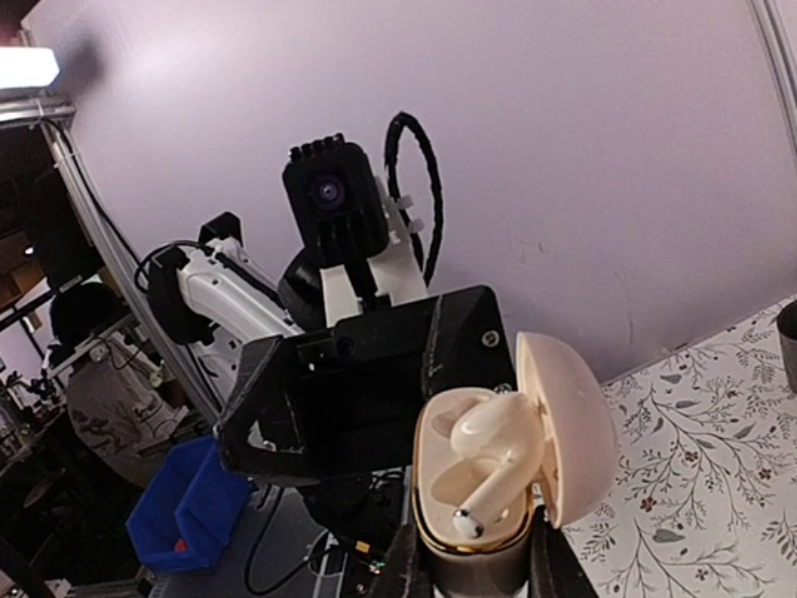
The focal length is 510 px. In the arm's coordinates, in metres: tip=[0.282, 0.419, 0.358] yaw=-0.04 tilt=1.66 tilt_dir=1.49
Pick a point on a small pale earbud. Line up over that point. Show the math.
Small pale earbud: pixel (499, 432)
Going straight down, the gripper lands at: (480, 544)
Gap right in the picture ~ 0.014 m
Gap up in the picture ~ 0.006 m
Picture right, in the arm's axes = (cos(yaw), sin(yaw)) = (cos(-0.04), sin(-0.04)) = (0.999, -0.040)
Picture up, in the arm's axes = (-sin(yaw), cos(yaw)) = (0.040, 0.999)
Move = gap right * picture right + gap up * picture up = 0.014 * (0.999, -0.040) + 0.006 * (0.040, 0.999) = (0.014, 0.005) m
New position = tip + move = (0.282, 0.419) + (0.014, 0.005) = (0.296, 0.424) m
Distance to move = sqrt(0.014**2 + 0.005**2) = 0.015 m
Lined up before moving (within 0.02 m)? 0.015 < 0.02, so yes
